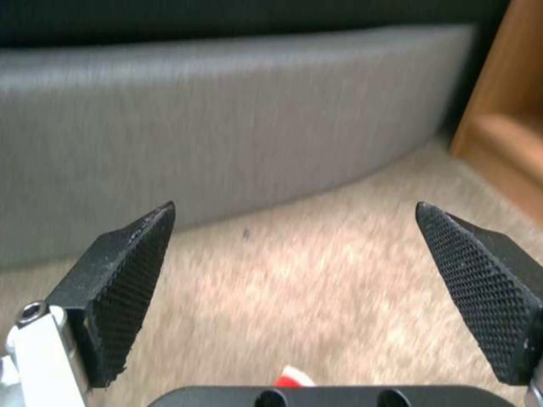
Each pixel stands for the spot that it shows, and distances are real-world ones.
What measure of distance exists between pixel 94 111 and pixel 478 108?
26.63 inches

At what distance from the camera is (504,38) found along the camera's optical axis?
499 millimetres

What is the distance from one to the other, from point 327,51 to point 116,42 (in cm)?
24.8

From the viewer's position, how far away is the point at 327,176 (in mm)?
483

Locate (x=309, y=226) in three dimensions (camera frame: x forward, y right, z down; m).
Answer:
(0.452, 0.059, 0.028)

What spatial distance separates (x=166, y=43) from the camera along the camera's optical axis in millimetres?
297

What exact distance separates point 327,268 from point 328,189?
0.136 meters

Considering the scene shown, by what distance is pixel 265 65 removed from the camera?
1.067 ft

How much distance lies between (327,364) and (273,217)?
19.3cm

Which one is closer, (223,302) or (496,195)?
(223,302)

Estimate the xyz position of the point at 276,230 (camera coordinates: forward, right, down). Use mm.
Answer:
(440, 7, 32)

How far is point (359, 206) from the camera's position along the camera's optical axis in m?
0.492

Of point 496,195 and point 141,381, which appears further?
point 496,195

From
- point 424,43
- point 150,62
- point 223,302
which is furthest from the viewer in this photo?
point 424,43

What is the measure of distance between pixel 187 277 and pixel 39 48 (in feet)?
0.798

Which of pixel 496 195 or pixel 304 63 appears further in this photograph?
pixel 496 195

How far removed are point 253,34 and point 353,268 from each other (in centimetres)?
28.0

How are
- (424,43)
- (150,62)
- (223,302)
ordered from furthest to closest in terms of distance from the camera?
(424,43), (223,302), (150,62)

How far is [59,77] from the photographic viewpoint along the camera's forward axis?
0.258m

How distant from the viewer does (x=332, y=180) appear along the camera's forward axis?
1.629 feet

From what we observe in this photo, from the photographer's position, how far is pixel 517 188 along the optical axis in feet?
1.702

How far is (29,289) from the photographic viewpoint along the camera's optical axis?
33.9 cm

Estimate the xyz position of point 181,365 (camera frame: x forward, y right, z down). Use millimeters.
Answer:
(309, -102, 136)
